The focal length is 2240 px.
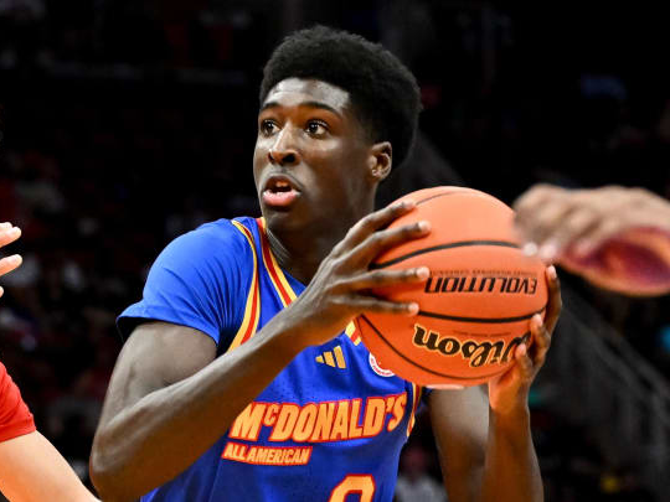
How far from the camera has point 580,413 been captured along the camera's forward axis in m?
23.3

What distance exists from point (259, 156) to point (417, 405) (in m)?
1.04

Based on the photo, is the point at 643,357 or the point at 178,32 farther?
the point at 178,32

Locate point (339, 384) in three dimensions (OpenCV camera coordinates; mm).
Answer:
(12, 380, 6368)

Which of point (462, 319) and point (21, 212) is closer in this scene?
point (462, 319)

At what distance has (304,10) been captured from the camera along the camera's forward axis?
26.4 m

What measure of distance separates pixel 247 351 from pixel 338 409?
123cm

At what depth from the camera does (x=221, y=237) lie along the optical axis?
6.37 meters

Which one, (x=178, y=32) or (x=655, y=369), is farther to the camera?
(x=178, y=32)

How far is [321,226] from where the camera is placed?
6470 mm

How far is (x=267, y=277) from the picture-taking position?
646 centimetres

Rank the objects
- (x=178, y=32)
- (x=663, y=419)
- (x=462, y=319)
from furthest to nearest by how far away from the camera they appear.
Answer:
(x=178, y=32), (x=663, y=419), (x=462, y=319)

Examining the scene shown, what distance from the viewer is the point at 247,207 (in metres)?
25.5

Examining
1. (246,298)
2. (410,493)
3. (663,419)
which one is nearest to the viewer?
(246,298)

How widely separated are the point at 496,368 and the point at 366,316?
40 cm

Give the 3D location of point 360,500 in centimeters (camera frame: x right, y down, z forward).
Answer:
(7, 72, 646)

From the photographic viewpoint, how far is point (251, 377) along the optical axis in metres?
5.09

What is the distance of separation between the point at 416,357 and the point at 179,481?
1.35m

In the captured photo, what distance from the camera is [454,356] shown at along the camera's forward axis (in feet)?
16.6

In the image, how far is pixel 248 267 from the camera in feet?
20.9

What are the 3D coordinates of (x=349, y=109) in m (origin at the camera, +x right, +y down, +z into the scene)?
(0.04, -0.41, 6.52)

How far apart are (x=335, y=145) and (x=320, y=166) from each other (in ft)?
0.36

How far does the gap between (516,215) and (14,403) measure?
13.7ft
